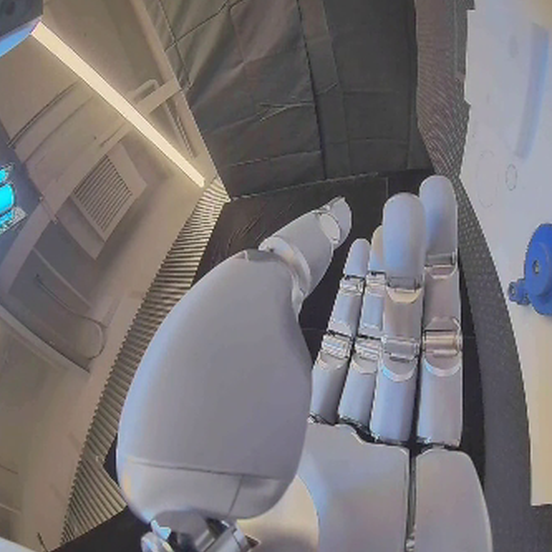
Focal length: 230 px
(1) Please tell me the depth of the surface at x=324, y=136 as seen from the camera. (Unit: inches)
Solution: Roughly 42.6 in from the viewpoint.
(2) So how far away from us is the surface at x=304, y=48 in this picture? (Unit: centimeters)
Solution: 82.0 cm from the camera.
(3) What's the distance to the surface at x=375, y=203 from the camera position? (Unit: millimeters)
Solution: Looks like 1003 mm.
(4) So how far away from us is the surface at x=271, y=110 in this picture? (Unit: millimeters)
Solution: 1071 mm from the camera.
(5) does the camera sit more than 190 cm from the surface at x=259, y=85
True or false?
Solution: False
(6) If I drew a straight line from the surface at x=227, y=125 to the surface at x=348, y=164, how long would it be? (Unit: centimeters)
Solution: Around 71.0 cm, point to point.
